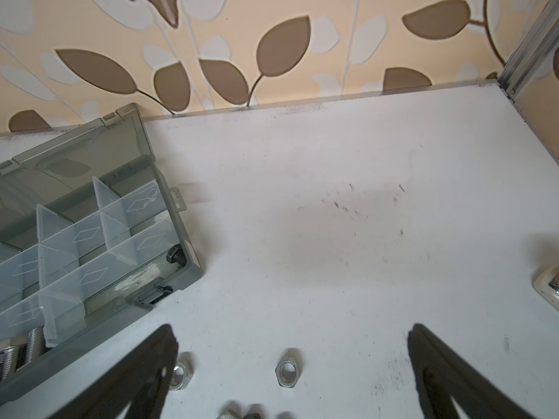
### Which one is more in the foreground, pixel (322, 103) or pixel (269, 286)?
pixel (269, 286)

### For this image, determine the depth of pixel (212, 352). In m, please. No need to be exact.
roughly 0.27 m

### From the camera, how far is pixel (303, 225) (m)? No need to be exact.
roughly 0.33 m

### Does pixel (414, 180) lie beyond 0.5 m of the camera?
nope

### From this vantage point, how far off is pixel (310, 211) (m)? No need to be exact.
roughly 0.34 m

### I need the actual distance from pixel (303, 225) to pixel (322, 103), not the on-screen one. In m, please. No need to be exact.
roughly 0.25 m

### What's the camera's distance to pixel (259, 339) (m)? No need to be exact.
roughly 0.27 m

